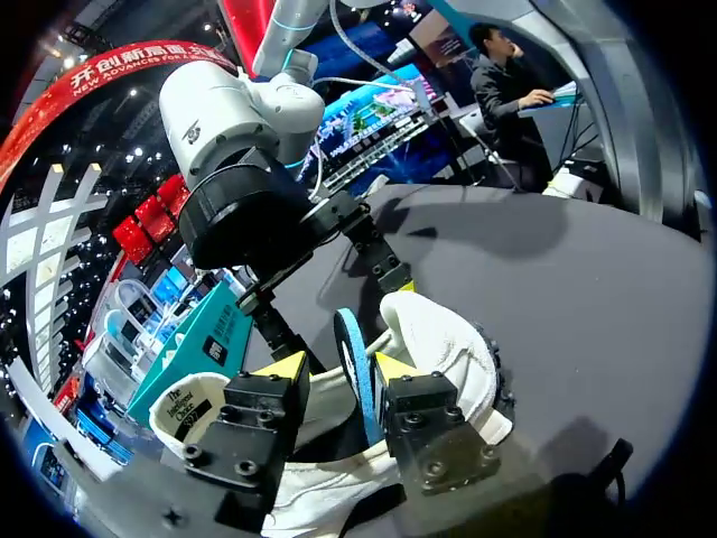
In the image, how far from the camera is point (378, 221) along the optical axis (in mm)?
601

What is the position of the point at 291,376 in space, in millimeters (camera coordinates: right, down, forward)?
(-24, 44, 87)

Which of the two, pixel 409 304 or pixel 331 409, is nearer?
pixel 409 304

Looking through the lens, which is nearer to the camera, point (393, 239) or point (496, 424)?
point (496, 424)

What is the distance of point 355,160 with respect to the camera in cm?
221.4

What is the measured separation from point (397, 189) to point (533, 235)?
1.781 ft

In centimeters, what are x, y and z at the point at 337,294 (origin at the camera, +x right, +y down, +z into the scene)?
(-2.4, 4.8, 43.5)

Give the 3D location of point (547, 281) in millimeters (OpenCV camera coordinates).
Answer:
(191, 13, 172)

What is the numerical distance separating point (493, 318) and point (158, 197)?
17.256ft

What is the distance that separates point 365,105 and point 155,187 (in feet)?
13.886

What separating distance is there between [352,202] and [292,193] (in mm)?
40

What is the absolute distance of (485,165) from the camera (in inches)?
87.28

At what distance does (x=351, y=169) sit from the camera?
2.249 metres

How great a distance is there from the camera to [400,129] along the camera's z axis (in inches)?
82.76

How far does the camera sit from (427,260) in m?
0.337

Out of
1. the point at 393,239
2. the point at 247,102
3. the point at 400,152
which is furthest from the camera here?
the point at 400,152

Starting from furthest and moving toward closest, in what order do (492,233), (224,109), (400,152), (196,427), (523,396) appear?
(400,152) → (492,233) → (224,109) → (523,396) → (196,427)

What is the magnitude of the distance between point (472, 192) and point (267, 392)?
0.464 metres

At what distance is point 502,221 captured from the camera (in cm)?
28.4

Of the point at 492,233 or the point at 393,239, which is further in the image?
the point at 393,239

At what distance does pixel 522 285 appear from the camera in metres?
0.193

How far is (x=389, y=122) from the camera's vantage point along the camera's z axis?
6.759ft

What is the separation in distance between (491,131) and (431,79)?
3.990 m
